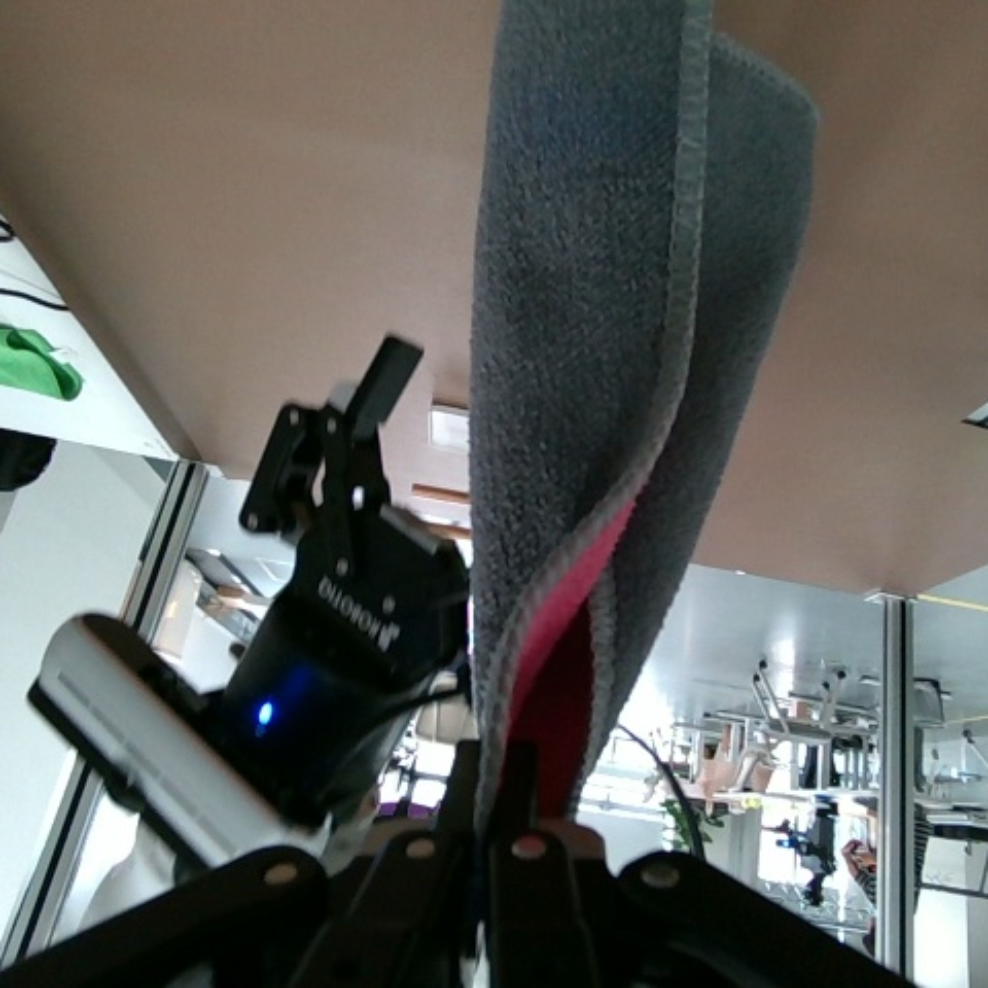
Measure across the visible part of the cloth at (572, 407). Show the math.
Actual span ~ 5.8 cm
Edge pixels: (471, 398), (736, 424)
Span in pixels = sqrt((736 - 471)**2 + (424 - 398)**2) = 266 px
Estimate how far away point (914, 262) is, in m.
0.594
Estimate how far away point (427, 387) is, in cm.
90.3
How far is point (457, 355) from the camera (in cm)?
82.4
